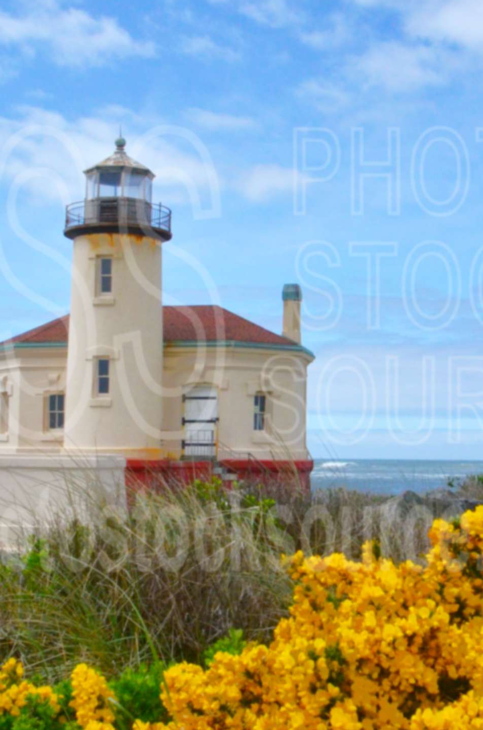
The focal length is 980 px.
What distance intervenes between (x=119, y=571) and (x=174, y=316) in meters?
18.3

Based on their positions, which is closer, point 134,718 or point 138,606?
point 134,718

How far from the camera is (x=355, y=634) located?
8.28 ft

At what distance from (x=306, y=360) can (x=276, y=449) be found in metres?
2.76

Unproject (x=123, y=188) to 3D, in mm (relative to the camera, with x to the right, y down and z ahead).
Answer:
(-2510, -3737, 20997)

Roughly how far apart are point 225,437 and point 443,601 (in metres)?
18.9

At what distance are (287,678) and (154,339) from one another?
1896cm

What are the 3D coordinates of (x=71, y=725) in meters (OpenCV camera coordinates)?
(-0.54, 1.14, 3.09)

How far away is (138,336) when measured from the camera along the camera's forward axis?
68.4ft

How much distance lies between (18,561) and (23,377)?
53.2ft

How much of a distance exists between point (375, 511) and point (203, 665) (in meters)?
4.44

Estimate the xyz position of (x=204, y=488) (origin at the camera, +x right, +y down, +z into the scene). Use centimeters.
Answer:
(-28, 95, 758)

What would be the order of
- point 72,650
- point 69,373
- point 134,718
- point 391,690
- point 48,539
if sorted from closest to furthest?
point 391,690 < point 134,718 < point 72,650 < point 48,539 < point 69,373

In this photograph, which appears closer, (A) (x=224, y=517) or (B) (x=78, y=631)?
(B) (x=78, y=631)

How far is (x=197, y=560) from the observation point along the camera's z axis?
18.2 ft

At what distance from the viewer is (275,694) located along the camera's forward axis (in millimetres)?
2508

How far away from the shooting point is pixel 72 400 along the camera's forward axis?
20895mm

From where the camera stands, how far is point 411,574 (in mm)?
2958

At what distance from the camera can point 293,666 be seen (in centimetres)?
246

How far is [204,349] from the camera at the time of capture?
22.1 meters

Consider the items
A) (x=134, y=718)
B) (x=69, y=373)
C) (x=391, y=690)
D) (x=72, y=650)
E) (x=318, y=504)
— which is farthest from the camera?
(x=69, y=373)

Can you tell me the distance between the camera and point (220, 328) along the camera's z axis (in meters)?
22.7
